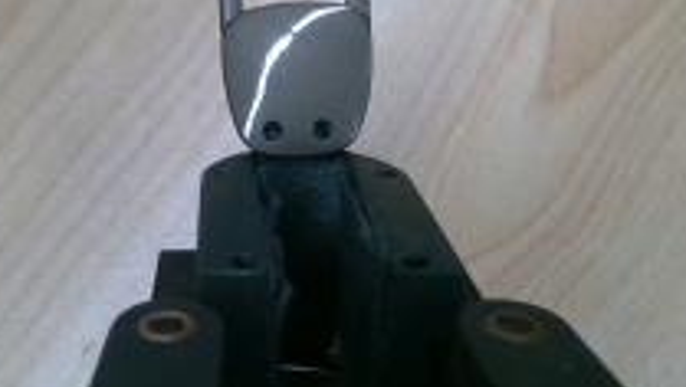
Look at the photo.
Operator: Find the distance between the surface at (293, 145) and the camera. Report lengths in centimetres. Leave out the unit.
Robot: 9.8
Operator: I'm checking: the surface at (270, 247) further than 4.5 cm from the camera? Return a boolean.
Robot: true
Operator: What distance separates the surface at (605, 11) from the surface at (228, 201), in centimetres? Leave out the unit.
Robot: 10.9
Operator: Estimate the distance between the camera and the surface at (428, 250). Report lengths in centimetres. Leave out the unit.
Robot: 8.5
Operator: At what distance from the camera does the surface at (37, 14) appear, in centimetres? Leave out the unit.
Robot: 15.8
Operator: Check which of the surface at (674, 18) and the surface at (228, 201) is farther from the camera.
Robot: surface at (674, 18)
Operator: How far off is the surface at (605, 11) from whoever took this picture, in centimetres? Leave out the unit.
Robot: 16.5
